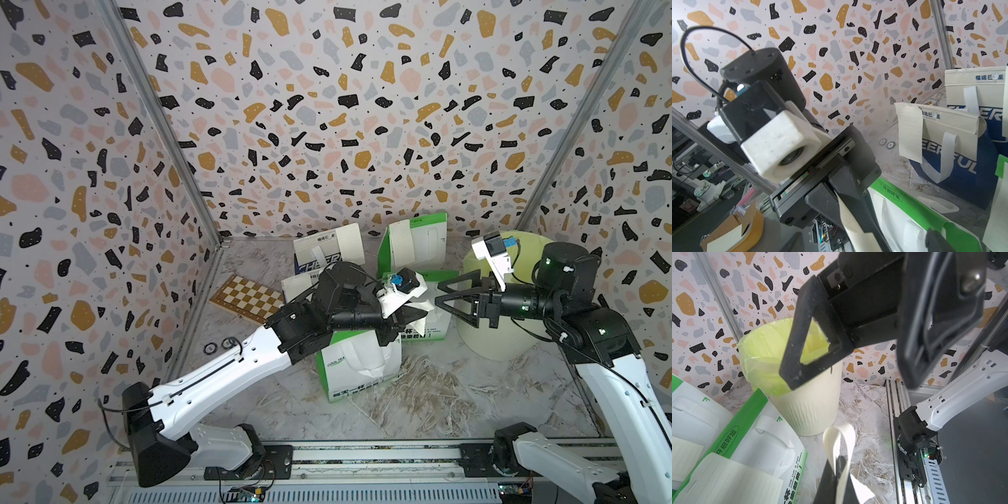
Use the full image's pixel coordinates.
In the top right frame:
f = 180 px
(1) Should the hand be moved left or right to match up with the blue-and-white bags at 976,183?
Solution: right
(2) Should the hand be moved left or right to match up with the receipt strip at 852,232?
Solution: left
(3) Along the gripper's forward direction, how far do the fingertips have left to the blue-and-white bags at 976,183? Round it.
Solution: 9 inches
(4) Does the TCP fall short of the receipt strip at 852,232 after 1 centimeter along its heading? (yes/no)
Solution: yes
